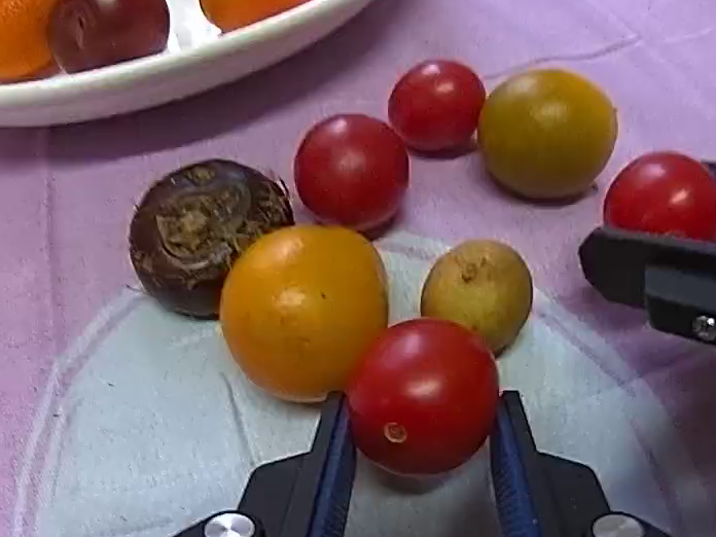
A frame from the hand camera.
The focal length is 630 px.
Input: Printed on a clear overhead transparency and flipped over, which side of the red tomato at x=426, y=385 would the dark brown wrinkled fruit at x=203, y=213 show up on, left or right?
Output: right
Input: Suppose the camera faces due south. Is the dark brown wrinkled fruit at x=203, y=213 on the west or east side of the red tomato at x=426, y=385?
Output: east
